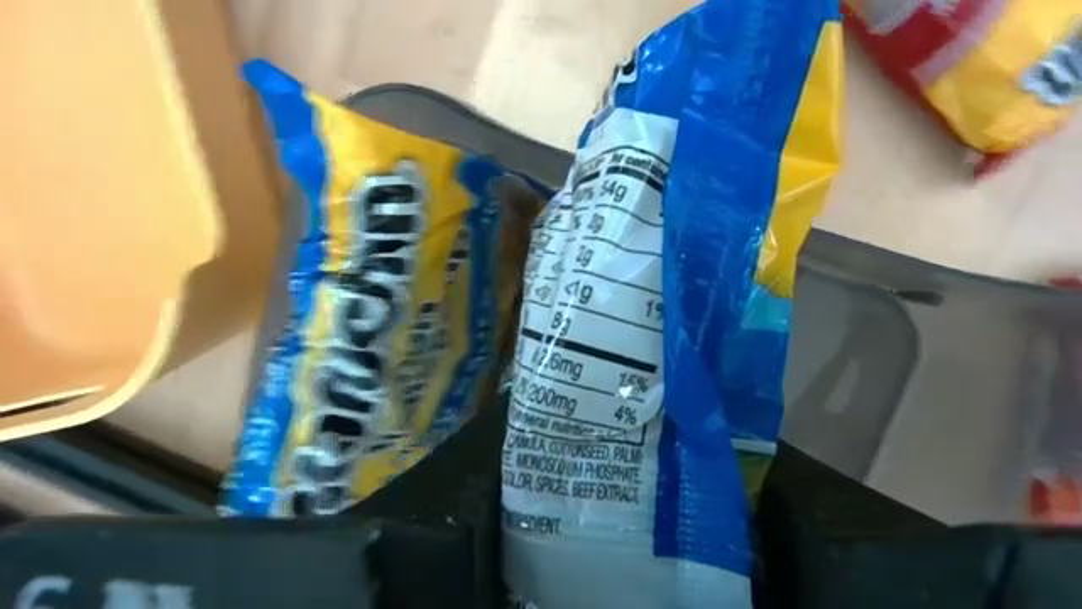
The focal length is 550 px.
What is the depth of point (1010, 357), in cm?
18.8
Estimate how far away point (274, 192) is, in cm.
20.1
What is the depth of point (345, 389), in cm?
11.0
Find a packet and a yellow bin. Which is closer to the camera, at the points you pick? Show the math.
Packet: at (670, 229), depth ≈ 6.8 cm
Yellow bin: at (141, 193), depth ≈ 20.9 cm
Comparison: 6.8 < 20.9
Closer to the camera: packet
